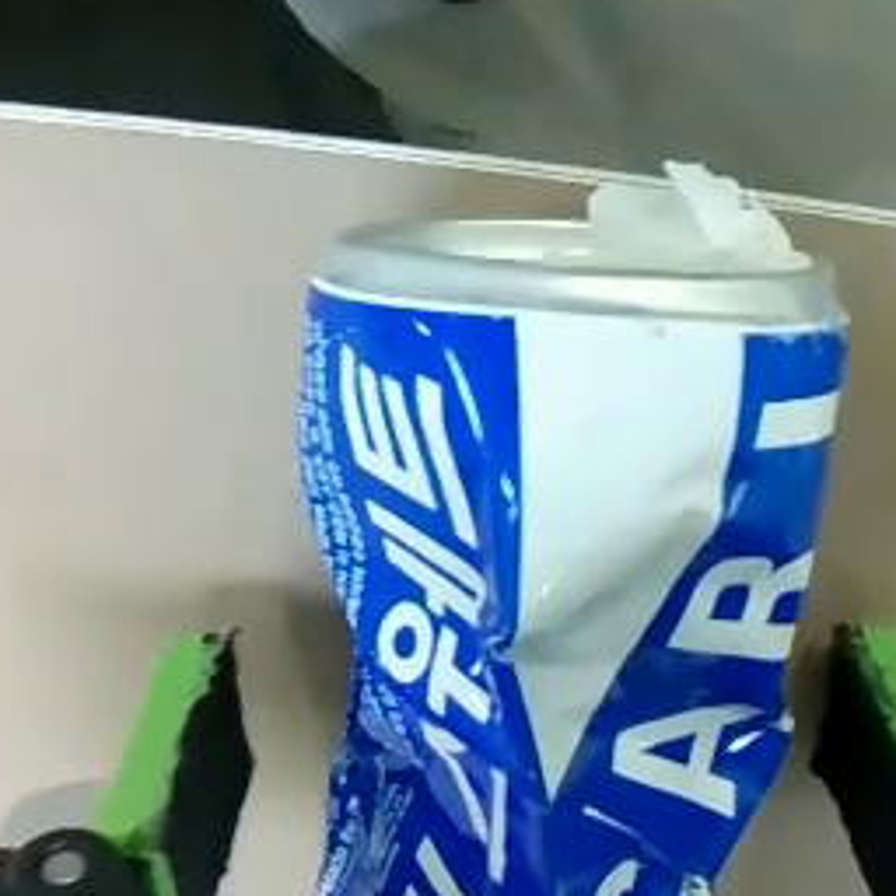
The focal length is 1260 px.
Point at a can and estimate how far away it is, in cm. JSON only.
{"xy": [572, 666], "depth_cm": 11.0}
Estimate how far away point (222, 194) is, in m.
0.151
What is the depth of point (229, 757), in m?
0.140
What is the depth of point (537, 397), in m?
0.104
